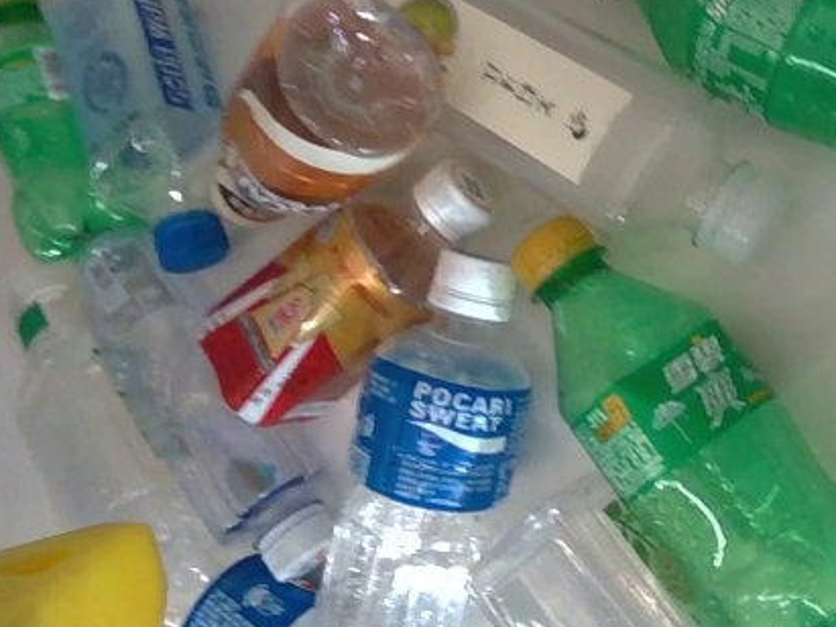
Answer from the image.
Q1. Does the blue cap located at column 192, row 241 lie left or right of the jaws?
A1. left

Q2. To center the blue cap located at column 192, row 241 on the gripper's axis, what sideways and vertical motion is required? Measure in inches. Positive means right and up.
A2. -5.8, -2.9

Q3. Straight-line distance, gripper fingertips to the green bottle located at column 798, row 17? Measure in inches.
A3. 7.4

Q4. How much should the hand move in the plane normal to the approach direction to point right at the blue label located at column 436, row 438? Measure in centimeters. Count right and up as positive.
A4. -2.7, -9.9

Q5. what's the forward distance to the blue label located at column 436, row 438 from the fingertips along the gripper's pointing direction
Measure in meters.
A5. 0.152

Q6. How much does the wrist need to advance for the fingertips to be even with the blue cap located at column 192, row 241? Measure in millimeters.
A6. 261

